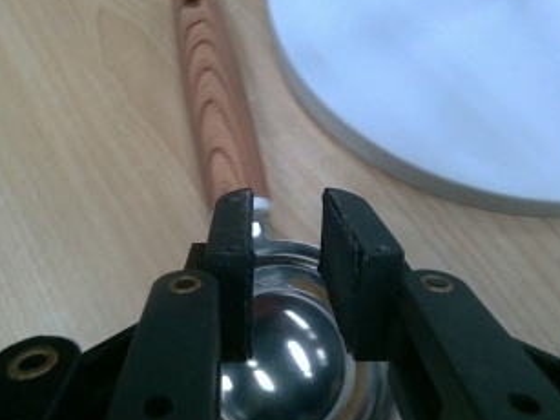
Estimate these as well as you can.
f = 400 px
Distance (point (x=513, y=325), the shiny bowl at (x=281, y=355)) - 8.3 cm
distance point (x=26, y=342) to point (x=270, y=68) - 13.8 cm
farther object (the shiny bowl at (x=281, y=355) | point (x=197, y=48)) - point (x=197, y=48)
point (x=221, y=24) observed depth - 16.5 cm
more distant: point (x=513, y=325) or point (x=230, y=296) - point (x=513, y=325)
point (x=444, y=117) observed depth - 14.3 cm
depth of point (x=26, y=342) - 5.9 cm
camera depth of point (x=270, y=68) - 16.6 cm
